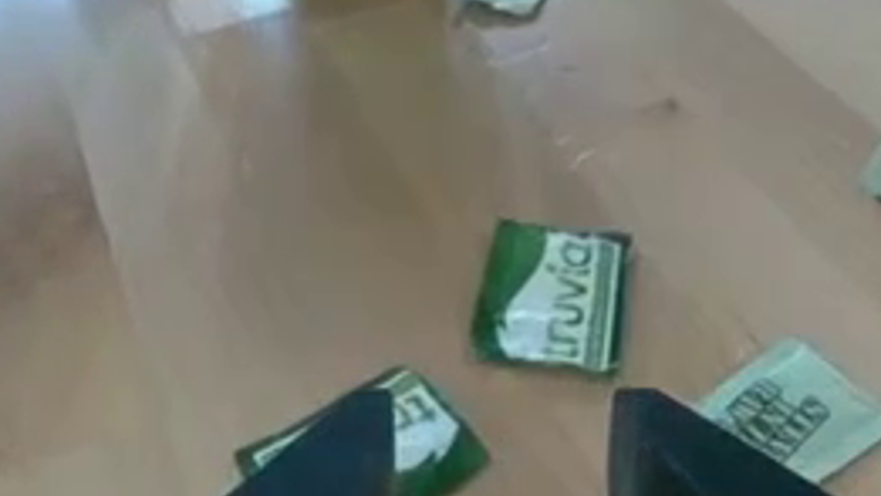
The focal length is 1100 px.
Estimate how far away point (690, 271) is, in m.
0.31
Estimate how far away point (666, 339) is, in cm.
29.2
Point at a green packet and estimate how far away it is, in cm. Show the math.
Position in the image: (555, 295)
Edges: (479, 290), (624, 306)
Span in pixels = √((624 - 479)² + (306 - 290)²) = 146 px
True span ≈ 4.0 cm
Distance from the camera = focal length · true span / span in pixels = 1100 · 4.0 / 146 = 30.1 cm
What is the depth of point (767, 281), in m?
0.30
